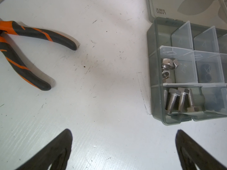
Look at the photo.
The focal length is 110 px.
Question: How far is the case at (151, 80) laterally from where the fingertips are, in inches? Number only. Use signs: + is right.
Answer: +2.3

